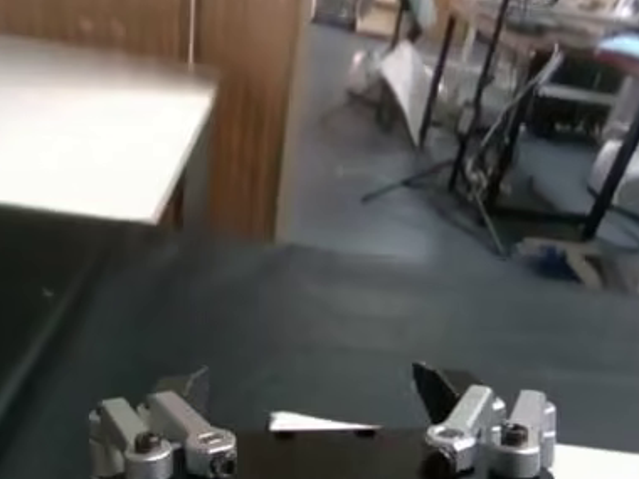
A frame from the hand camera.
Input: How far is pixel column 443, row 321 from where the picture was taken?
(A) 21.6 centimetres
(B) 43.5 centimetres
(C) 87.6 centimetres
Output: (B) 43.5 centimetres
Input: How far from pixel column 530, row 259 is pixel column 221, row 86?
(A) 373.9 centimetres
(B) 242.9 centimetres
(C) 575.4 centimetres
(D) 157.8 centimetres
Output: (D) 157.8 centimetres
Input: Estimate the camera's range to pixel column 584, row 330.
(A) 45.8 centimetres
(B) 25.5 centimetres
Output: (A) 45.8 centimetres
Input: Give an estimate of the distance between pixel column 443, row 321 and pixel column 584, row 330.
(A) 6.1 centimetres
(B) 1.5 centimetres
(C) 3.1 centimetres
(D) 12.2 centimetres
Output: (D) 12.2 centimetres
Input: In terms of distance from the camera, does pixel column 530, row 259 exceed pixel column 264, row 42?
(A) Yes
(B) No
Output: (A) Yes
